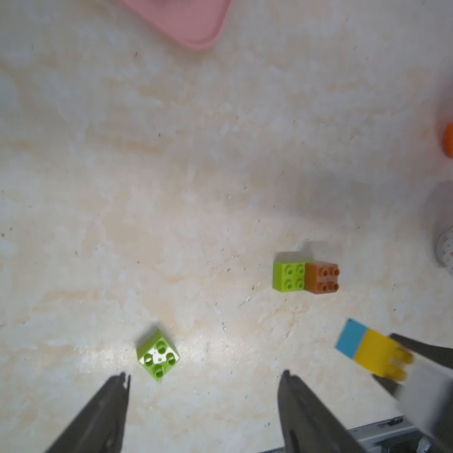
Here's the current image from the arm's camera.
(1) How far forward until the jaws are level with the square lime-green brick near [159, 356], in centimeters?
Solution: ~11.7 cm
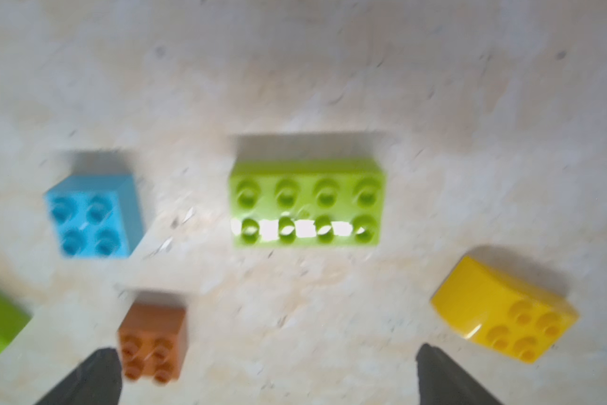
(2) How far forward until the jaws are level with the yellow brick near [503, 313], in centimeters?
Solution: ~4.3 cm
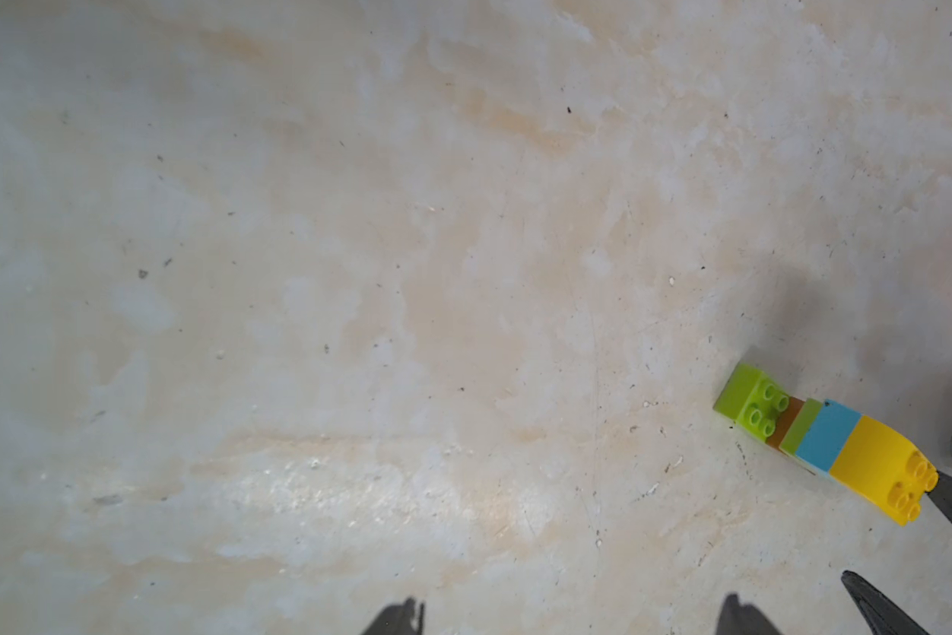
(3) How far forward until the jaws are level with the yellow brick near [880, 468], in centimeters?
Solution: ~11.9 cm
